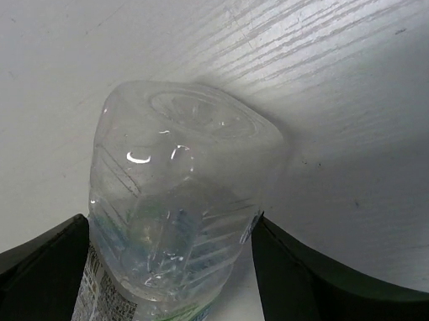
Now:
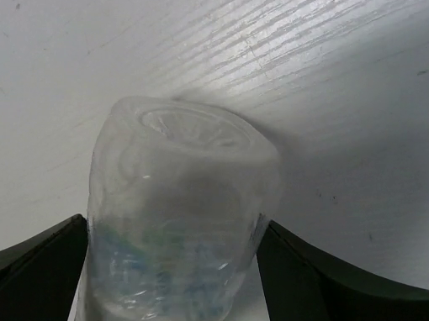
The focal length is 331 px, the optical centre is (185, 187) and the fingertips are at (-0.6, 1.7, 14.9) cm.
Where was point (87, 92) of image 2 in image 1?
[86, 73]
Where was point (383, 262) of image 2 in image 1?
[369, 230]
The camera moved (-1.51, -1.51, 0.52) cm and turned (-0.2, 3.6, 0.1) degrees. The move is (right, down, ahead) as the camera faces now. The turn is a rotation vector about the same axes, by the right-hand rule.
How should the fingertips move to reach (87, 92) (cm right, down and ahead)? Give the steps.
In image 1: (86, 73)
Lens distortion: small
Corrected for the turn = (86, 73) rotated by (0.2, -3.6, -0.1) degrees = (63, 69)
Disparity in x = 63 − 87 = -24 px
Pixels from centre = 63 − 185 = -122 px
Depth = (focal length × move right − pixels from centre × move ahead) / disparity = (331 × (-1.51) − (-122) × 0.52) / (-24) = (-499.81 − (-63.44)) / (-24) = -436.37 / (-24) = 18.2 cm
Right of the camera = (x − centre x) × depth / focal length = (87 − 185) × 18.2 / 331 = -5.4 cm
Down from the camera = (y − centre y) × depth / focal length = (92 − 187) × 18.2 / 331 = -5.2 cm
Offset = (right, down, depth) − fingertips = (-5.4, -5.2, 18.2) − (-0.6, 1.7, 14.9) = (-4.8, -6.9, 3.3) cm
Between the fingers? no
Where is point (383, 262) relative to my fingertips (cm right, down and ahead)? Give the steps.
In image 1: (369, 230)
Lens distortion: small
Corrected for the turn = (369, 230) rotated by (0.2, -3.6, -0.1) degrees = (343, 227)
Disparity in x = 343 − 383 = -40 px
Pixels from centre = 343 − 185 = 158 px
Depth = (focal length × move right − pixels from centre × move ahead) / disparity = (331 × (-1.51) − 158 × 0.52) / (-40) = (-499.81 − 82.16) / (-40) = -581.97 / (-40) = 14.5 cm
Right of the camera ≈ 8.8 cm
Down from the camera ≈ 3.4 cm
Offset = (right, down, depth) − fingertips = (8.8, 3.4, 14.5) − (-0.6, 1.7, 14.9) = (9.4, 1.7, -0.4) cm
Between the fingers? no
